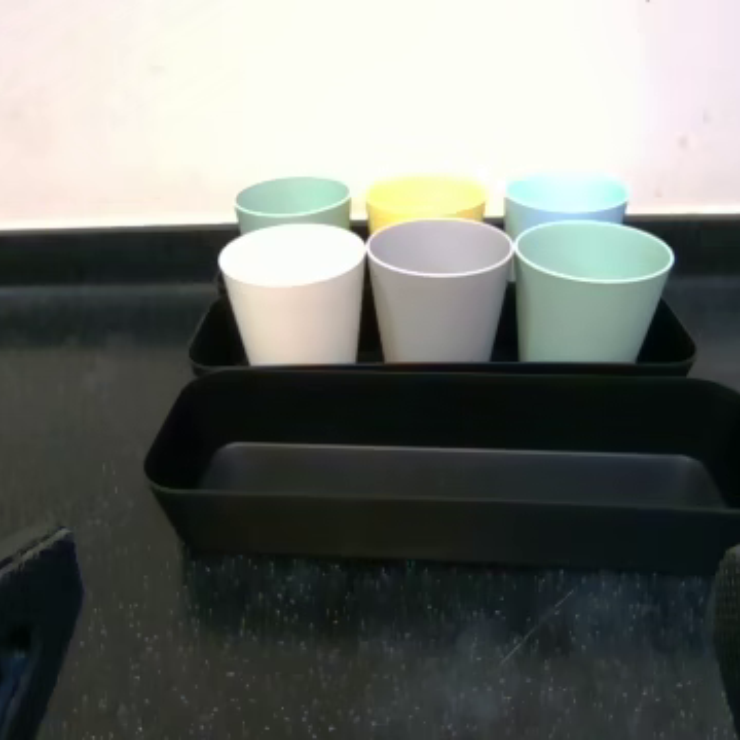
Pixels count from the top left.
If the wrist camera were rolled a full turn about its viewing axis before the shot, which side of the white cup at [294, 264] would the yellow cup at [412, 198] appear on, right or left? Answer: right
If the picture were rotated 90 degrees clockwise, would the white cup at [294, 264] appear above or below the yellow cup at [412, 198]? Answer: above
Suppose a robot must pull the black tray at [590, 471], not push it, so it ends up further off-centre in the image. Which side of the black tray at [590, 471] should the gripper hold, left or right? Answer: right
